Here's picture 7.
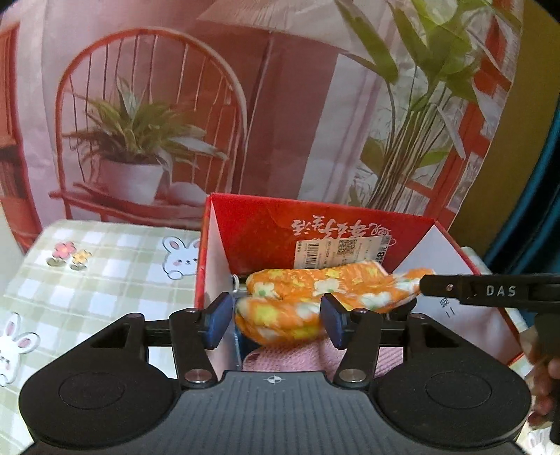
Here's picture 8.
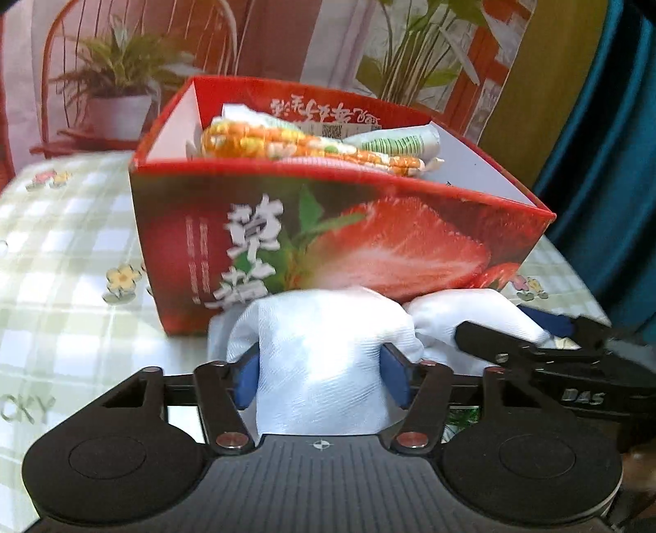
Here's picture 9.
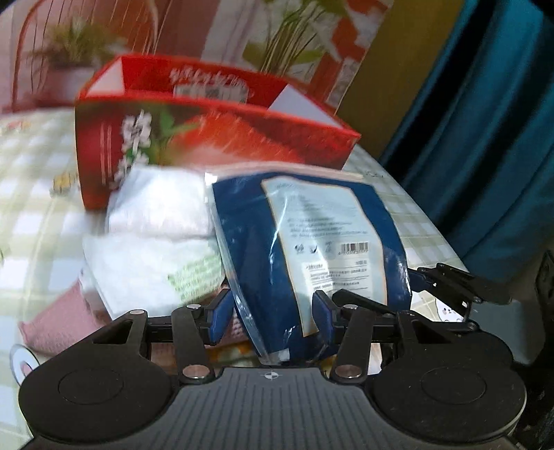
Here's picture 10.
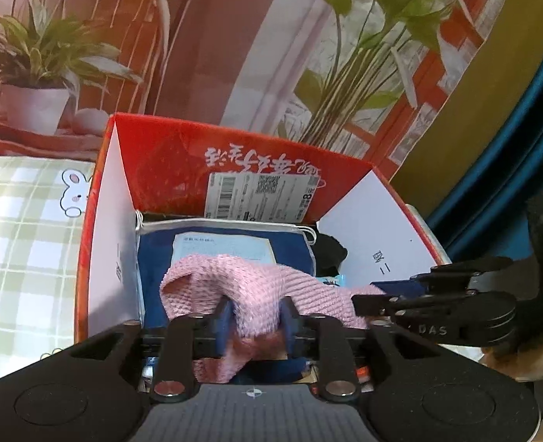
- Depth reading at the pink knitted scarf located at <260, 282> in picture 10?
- roughly 5.3 inches
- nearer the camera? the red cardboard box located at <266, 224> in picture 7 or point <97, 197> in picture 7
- the red cardboard box located at <266, 224> in picture 7
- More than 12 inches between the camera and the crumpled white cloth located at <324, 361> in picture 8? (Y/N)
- N
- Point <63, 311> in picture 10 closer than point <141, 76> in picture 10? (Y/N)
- Y
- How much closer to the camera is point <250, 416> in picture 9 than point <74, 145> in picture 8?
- 14.2 inches
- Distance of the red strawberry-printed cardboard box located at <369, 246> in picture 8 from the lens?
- roughly 6.7 inches
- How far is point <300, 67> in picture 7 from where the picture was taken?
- roughly 13.0 inches
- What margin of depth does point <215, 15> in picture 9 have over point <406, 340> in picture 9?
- roughly 12.5 inches
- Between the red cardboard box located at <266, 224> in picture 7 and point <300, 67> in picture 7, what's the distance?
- roughly 9.9 inches
